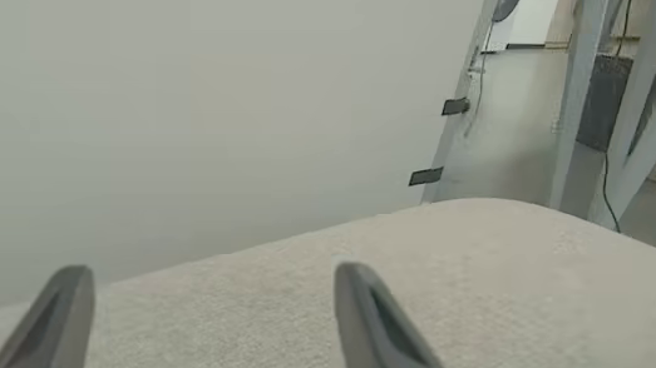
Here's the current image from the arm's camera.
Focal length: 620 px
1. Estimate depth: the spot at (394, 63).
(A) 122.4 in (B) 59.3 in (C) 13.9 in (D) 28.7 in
D
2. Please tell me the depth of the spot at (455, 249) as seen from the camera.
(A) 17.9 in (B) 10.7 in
A
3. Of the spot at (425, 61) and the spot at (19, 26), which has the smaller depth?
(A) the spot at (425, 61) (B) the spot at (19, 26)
B
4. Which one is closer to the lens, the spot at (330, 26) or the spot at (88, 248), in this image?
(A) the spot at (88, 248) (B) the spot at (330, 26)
A
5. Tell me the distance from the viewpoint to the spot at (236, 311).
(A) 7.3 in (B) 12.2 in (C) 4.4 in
B
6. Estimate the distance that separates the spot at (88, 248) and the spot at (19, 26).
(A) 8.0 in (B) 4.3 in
A
